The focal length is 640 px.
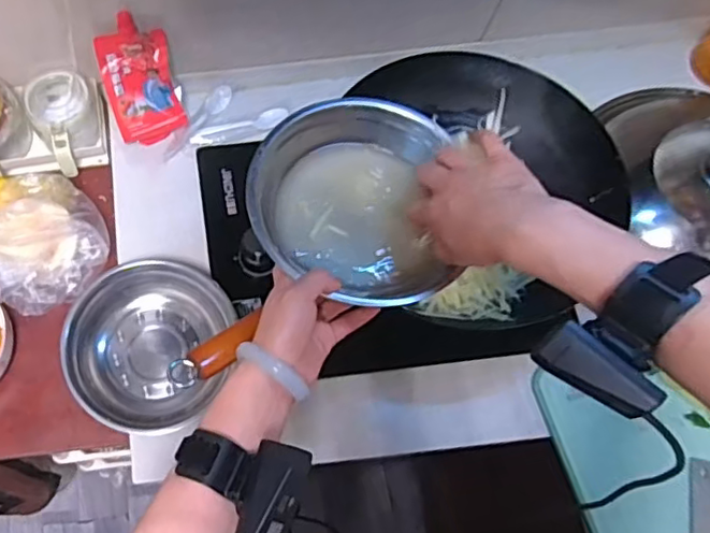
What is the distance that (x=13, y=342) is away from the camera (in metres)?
0.682

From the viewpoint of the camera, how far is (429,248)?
0.588 m

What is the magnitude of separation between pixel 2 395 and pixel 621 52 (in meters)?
0.956

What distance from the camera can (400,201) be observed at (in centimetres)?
61.6

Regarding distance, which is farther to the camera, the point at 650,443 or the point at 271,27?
the point at 271,27

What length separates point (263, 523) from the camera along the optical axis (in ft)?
1.324

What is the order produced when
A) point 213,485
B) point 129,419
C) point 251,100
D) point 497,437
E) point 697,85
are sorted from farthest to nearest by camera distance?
point 697,85 → point 251,100 → point 497,437 → point 129,419 → point 213,485

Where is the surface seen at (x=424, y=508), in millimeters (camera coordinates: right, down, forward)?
(137, 511, 1384)

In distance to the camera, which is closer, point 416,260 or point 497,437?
point 416,260

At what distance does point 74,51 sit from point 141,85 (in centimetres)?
8.8

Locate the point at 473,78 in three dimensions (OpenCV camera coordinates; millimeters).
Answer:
(122, -207, 769)

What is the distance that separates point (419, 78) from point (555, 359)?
453 mm

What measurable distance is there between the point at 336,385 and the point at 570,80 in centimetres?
60.5

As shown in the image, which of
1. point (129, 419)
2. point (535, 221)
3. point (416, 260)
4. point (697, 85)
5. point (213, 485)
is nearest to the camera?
point (213, 485)

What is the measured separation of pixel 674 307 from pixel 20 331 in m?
0.635

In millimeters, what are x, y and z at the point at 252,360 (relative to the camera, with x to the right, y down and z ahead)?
(-77, 70, 466)

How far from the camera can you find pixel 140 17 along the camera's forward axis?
2.337 ft

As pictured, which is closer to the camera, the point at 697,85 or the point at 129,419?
the point at 129,419

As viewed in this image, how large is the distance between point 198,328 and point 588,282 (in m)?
0.445

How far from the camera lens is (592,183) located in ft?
2.456

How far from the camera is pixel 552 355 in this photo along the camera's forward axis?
0.435 meters

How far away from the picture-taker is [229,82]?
0.863 m

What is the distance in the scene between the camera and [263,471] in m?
0.416
